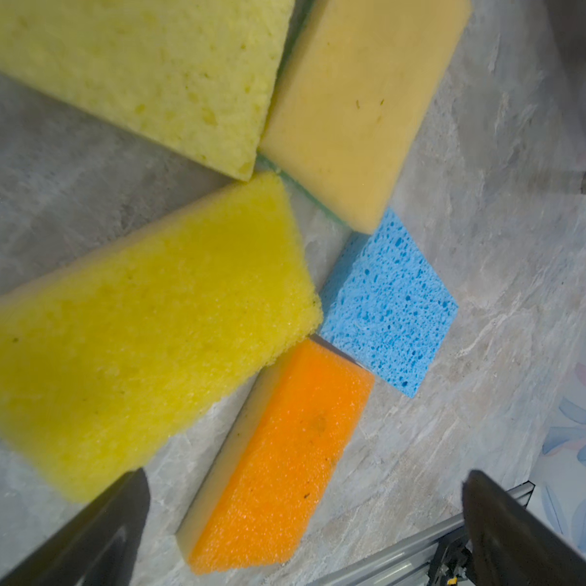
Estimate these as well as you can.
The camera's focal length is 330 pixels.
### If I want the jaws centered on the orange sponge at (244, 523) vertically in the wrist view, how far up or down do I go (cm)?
down 7.8 centimetres

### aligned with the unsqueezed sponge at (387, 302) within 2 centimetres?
nope

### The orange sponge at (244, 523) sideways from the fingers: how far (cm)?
left 2.8 centimetres

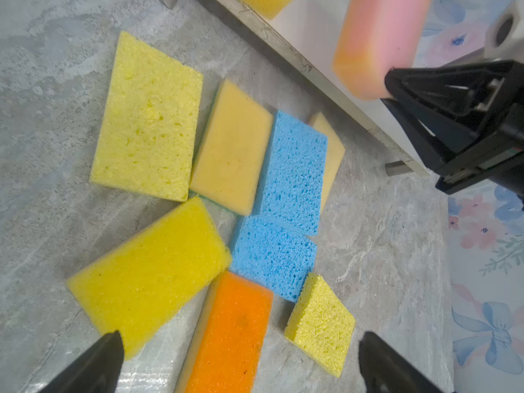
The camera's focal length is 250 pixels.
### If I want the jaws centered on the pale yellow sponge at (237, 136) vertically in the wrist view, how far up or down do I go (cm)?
up 3.2 centimetres

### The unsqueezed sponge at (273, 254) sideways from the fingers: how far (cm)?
right 4.1 centimetres

